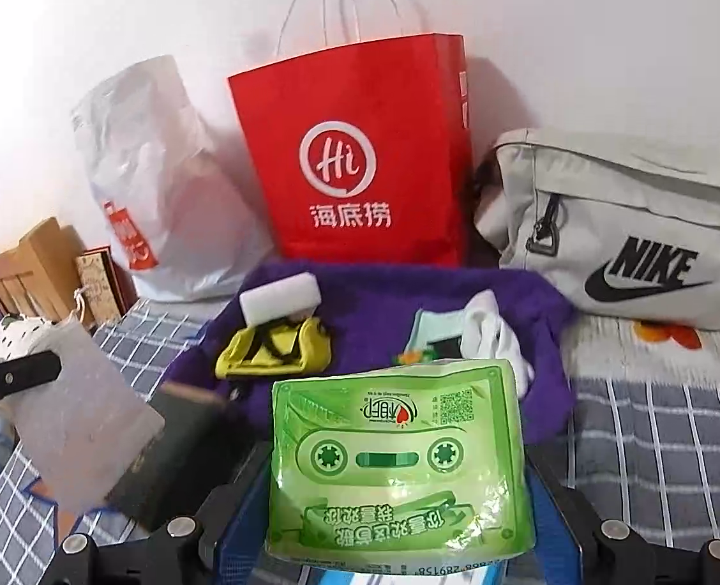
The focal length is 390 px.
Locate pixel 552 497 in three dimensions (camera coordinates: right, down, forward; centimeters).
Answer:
(4.4, 4.7, 7.4)

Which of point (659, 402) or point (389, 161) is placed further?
point (389, 161)

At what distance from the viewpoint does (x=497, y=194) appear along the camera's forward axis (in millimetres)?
396

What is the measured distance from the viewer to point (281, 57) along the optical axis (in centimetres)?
44.9

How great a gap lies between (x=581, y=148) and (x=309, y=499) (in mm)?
357

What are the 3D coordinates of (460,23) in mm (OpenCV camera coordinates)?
(103, -313, 364)

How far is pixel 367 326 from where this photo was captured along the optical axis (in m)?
0.401

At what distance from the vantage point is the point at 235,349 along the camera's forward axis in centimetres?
37.0

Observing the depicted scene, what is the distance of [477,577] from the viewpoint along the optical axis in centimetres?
14.8

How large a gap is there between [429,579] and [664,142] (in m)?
0.487

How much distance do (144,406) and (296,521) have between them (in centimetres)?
16.3

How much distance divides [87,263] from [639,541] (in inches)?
41.34

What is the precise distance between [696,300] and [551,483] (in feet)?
1.180

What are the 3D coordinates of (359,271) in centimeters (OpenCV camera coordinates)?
(0.0, -2.4, 43.4)

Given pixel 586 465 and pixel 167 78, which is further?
pixel 167 78

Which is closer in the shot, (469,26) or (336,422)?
(336,422)

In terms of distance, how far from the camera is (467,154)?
0.415 m

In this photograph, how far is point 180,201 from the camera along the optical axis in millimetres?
416

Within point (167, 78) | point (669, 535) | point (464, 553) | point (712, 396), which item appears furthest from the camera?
point (167, 78)

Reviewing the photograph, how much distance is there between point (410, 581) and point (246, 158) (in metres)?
0.561

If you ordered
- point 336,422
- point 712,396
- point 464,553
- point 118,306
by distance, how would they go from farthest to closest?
1. point 118,306
2. point 712,396
3. point 336,422
4. point 464,553

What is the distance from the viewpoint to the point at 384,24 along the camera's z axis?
0.390 metres

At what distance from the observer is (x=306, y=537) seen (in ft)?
0.286
